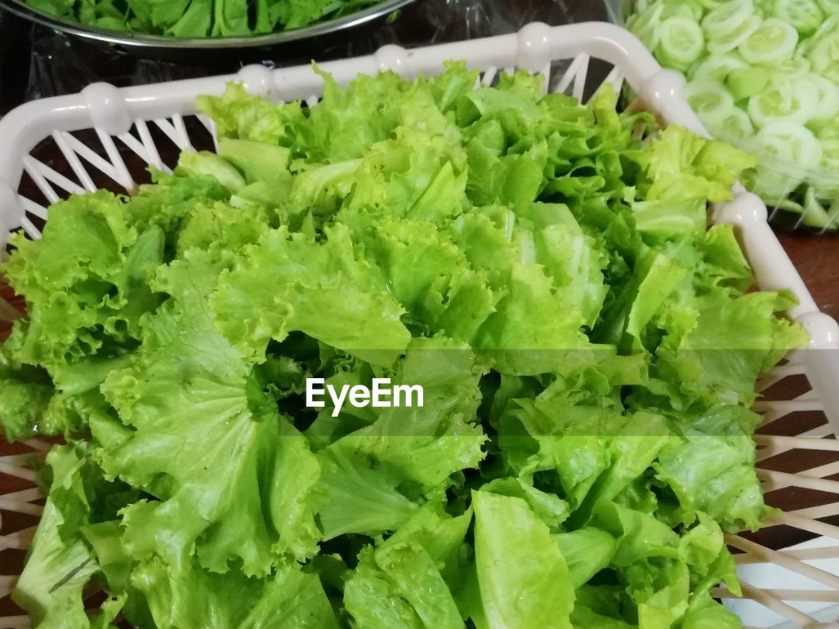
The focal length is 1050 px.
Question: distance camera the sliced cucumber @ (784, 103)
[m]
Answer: Approximately 0.555 meters.

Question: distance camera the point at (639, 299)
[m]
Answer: Approximately 0.417 meters.

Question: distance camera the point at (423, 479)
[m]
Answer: Approximately 0.366 meters.

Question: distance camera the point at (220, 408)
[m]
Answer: Approximately 0.363 meters.

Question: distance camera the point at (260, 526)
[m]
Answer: Approximately 0.364 meters.

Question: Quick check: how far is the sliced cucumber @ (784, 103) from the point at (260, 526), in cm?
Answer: About 36.8 centimeters apart.

